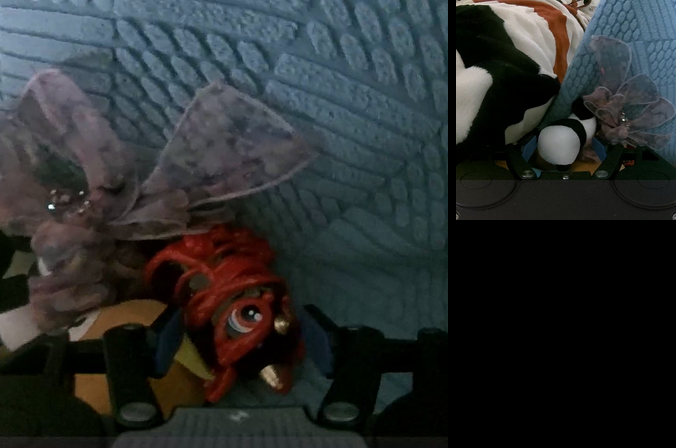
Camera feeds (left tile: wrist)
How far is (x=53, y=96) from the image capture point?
0.142m

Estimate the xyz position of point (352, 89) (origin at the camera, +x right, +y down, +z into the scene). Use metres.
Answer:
(0.045, -0.048, 0.111)

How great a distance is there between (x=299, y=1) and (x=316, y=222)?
0.098 meters

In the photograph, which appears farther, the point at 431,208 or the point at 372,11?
the point at 431,208

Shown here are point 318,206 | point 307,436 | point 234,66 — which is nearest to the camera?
point 307,436

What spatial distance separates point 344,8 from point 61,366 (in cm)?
13.2

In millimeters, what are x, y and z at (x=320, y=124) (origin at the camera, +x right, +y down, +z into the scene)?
(36, -37, 123)

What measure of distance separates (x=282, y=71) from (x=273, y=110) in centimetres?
1.6

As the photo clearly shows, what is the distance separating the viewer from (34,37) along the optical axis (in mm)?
123

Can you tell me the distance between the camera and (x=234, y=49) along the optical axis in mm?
109

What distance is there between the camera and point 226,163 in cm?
14.4

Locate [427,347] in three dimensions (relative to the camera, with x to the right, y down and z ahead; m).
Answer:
(0.053, 0.032, 0.075)

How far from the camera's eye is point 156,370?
3.66 inches

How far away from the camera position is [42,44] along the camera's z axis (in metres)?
0.126

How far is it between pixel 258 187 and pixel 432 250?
0.305 feet

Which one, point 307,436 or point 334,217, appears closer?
point 307,436

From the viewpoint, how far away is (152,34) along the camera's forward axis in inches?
4.32

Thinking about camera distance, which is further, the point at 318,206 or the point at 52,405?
the point at 318,206

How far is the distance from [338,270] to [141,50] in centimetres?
14.0

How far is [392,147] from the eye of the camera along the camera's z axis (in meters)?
0.123

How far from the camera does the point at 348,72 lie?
0.107 meters

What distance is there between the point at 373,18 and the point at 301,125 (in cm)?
4.9

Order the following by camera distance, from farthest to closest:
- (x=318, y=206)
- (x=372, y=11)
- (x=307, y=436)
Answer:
1. (x=318, y=206)
2. (x=372, y=11)
3. (x=307, y=436)
